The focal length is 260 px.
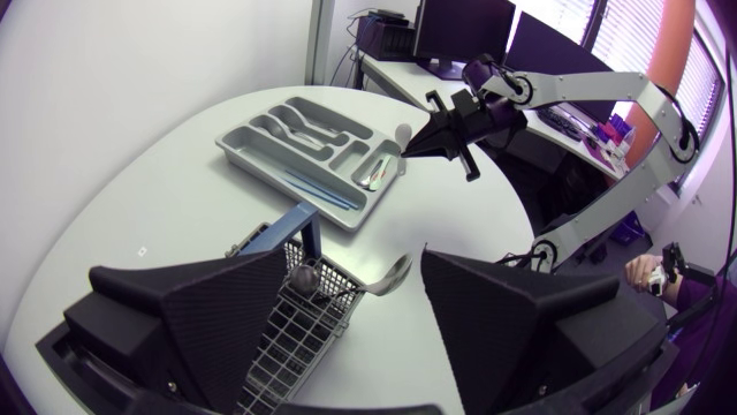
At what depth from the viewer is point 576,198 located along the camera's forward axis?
136.5 centimetres

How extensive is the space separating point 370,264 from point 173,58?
2.313 ft

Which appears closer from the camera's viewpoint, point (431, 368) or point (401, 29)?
point (431, 368)

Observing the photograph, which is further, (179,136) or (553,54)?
(553,54)

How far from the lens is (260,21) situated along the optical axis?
75.4 centimetres

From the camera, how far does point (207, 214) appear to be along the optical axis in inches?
17.00

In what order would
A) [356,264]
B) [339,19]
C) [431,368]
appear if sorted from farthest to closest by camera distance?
[339,19] > [356,264] > [431,368]

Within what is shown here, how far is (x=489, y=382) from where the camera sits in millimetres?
49

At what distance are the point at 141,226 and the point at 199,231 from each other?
14.2cm

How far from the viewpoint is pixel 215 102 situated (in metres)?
0.75

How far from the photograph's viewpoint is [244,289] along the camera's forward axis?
2.79 inches

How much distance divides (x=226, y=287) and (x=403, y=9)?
199.1cm

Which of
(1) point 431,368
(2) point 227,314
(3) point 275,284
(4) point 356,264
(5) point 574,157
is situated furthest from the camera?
(5) point 574,157

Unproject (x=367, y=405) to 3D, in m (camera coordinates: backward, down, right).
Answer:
(-0.258, 0.288, 0.014)

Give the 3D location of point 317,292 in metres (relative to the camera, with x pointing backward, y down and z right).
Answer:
(-0.258, 0.110, -0.043)

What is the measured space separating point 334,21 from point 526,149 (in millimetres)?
1932

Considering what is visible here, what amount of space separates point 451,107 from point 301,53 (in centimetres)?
72.6

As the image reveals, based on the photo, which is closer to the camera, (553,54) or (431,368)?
(431,368)

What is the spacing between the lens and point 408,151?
40.0cm

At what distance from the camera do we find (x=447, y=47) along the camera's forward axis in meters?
1.07

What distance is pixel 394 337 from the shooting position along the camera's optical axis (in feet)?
1.10

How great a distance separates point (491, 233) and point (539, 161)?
2.08 metres

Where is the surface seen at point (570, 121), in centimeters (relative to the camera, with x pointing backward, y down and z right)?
(-125.2, -43.6, 139.8)
